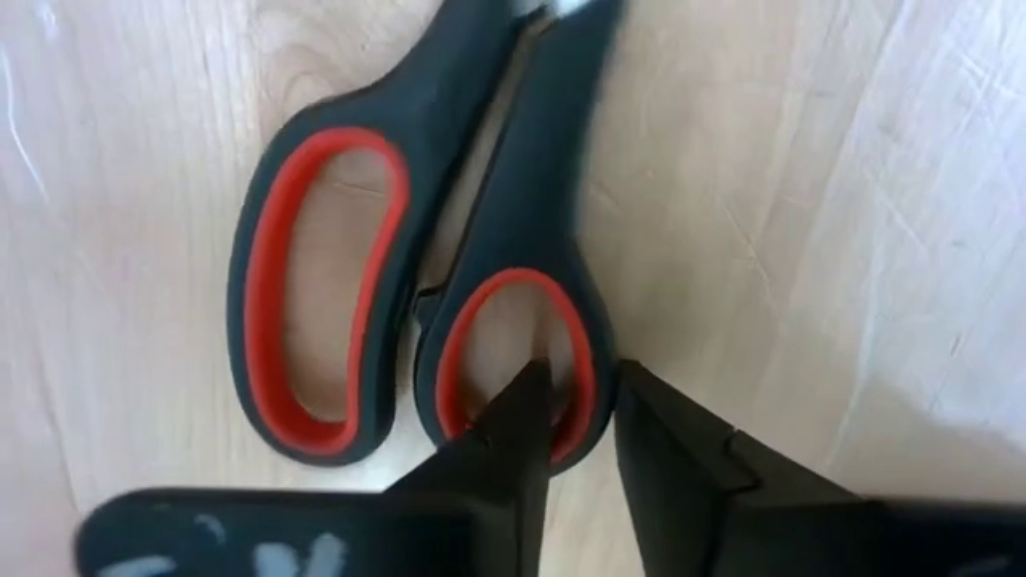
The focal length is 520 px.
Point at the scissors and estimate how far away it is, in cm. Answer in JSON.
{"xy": [411, 117], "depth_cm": 7.3}
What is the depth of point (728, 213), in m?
0.09
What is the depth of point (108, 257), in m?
0.09
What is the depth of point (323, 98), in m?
0.08
